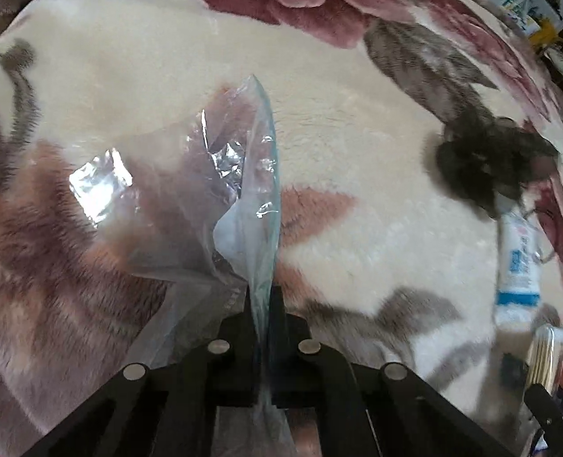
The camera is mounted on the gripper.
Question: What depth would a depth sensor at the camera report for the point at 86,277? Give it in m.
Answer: Looking through the camera, the point at 86,277 is about 0.120 meters away.

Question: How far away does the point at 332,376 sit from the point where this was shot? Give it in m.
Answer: From the viewpoint of this photo, the point at 332,376 is 0.066 meters away.

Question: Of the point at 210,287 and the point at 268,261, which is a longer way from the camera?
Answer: Of the point at 210,287 and the point at 268,261, the camera is farther from the point at 210,287.

